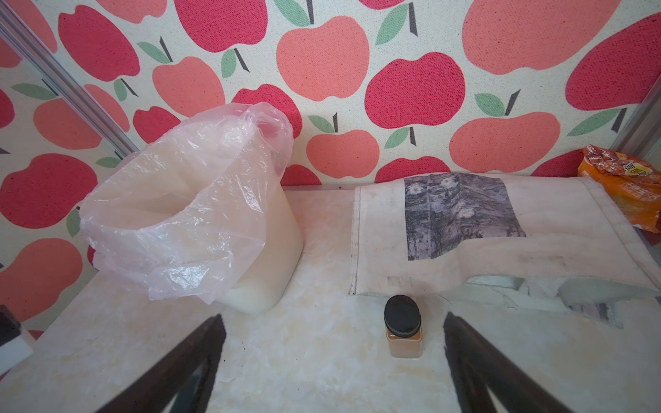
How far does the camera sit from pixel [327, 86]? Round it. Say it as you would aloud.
Forty-nine centimetres.

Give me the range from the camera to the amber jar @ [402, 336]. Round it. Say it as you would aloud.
Twenty-seven centimetres.

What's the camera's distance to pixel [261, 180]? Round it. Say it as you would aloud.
Twenty-nine centimetres.

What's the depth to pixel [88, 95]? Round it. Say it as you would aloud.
Sixty-three centimetres.

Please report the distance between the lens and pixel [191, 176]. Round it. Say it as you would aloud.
Forty-four centimetres.

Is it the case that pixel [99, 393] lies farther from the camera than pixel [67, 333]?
No.

